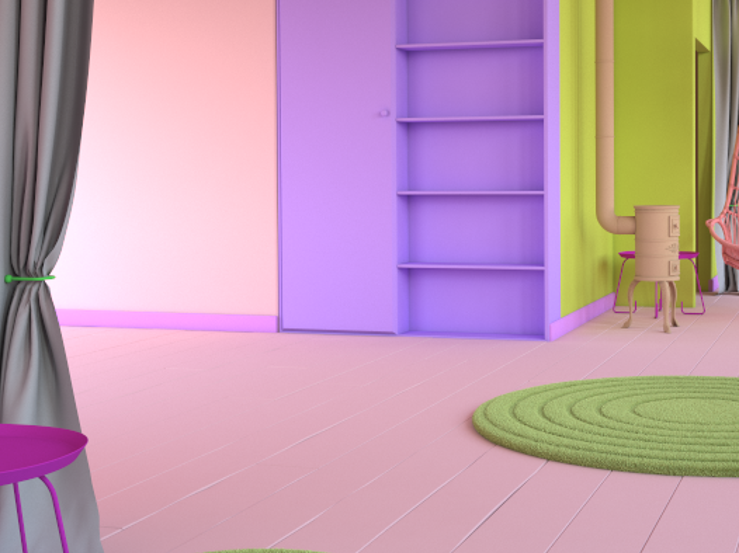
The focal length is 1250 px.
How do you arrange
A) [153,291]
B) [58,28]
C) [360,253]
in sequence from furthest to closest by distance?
[153,291] → [360,253] → [58,28]

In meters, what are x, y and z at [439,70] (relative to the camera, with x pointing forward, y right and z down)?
(8.08, 0.45, -1.35)

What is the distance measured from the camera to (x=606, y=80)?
818cm

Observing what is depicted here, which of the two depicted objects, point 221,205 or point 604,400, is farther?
point 221,205

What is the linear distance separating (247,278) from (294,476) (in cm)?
415

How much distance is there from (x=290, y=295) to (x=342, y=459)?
3756 mm

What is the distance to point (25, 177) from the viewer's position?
3.58m

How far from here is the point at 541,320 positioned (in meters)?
7.96

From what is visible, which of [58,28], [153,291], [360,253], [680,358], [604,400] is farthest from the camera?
[153,291]

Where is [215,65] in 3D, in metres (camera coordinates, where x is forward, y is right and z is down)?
(8.40, -1.03, -1.42)

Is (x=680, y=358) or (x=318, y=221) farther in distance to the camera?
(x=318, y=221)

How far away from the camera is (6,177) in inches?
139

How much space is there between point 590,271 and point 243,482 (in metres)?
5.03

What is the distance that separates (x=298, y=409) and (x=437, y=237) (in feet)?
9.12

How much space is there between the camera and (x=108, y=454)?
15.8ft

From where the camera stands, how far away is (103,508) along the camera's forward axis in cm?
403

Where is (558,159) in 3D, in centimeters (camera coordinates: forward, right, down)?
(787, 121, -75)

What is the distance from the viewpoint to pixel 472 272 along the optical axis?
810 cm

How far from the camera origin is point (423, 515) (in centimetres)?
384

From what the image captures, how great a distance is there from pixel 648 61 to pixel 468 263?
261cm

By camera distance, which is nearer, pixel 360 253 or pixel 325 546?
pixel 325 546

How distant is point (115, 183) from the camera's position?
8757 mm

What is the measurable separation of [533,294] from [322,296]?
1380mm
